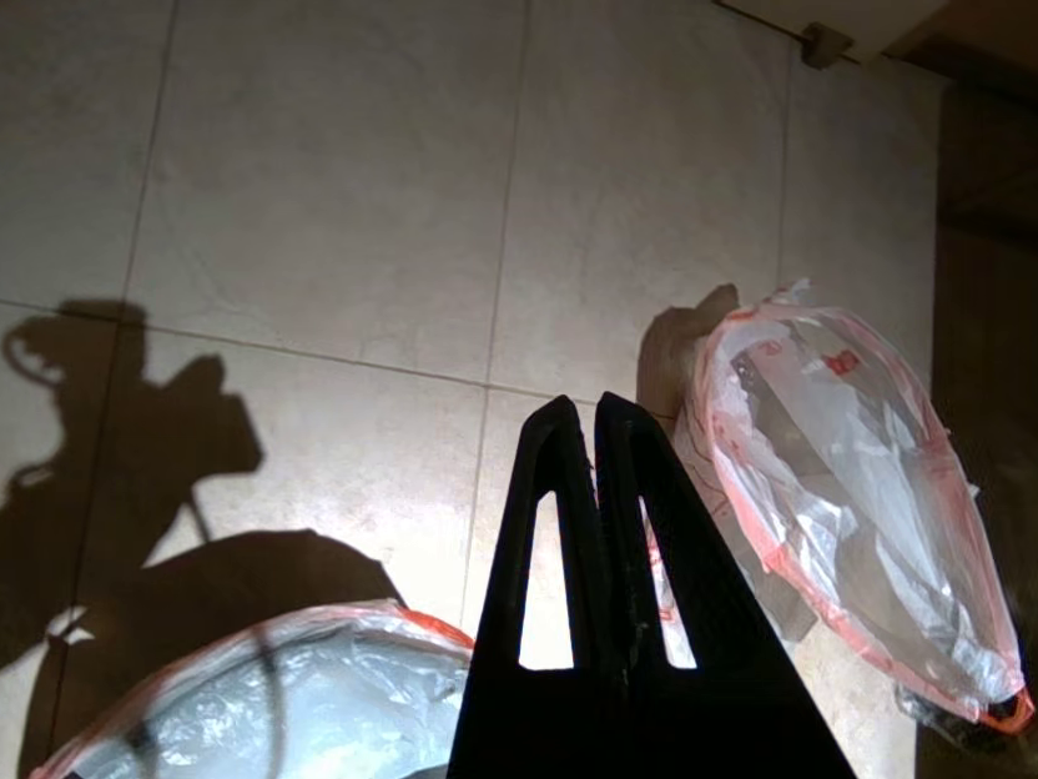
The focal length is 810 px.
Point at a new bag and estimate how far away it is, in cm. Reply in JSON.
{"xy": [216, 749], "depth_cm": 40.2}
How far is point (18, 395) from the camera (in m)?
0.622
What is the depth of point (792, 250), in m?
0.887
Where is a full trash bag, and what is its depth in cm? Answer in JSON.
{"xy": [852, 499], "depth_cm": 61.7}
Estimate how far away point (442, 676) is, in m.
0.425
